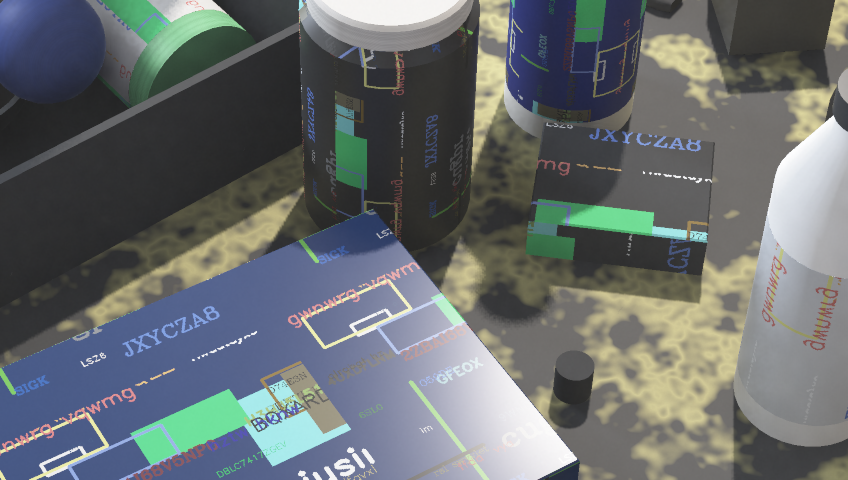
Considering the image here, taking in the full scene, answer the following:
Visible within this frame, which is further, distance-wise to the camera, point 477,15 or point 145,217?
point 145,217

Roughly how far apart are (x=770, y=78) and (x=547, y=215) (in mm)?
175

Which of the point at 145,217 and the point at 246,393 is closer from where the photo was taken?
the point at 246,393

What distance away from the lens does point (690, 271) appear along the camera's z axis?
0.997 m

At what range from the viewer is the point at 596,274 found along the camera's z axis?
0.998 meters

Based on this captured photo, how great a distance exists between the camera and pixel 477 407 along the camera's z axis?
0.858m

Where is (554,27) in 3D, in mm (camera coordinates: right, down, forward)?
(62, -101, 1004)

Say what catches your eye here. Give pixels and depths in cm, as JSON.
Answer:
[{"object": "box", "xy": [621, 199], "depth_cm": 99.8}, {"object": "cap", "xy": [573, 377], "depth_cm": 93.3}]

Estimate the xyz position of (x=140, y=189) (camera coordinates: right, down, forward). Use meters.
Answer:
(-0.133, -0.024, 0.992)

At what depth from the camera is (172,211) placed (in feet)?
3.338

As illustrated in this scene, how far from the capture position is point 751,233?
1.018 meters

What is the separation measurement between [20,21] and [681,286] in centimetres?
33.2

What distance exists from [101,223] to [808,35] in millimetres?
380

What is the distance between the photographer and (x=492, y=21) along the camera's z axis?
1.119 metres

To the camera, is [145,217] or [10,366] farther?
[145,217]

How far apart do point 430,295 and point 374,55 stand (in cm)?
10.6

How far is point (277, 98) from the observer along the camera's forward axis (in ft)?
3.341

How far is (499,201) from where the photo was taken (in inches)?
40.52
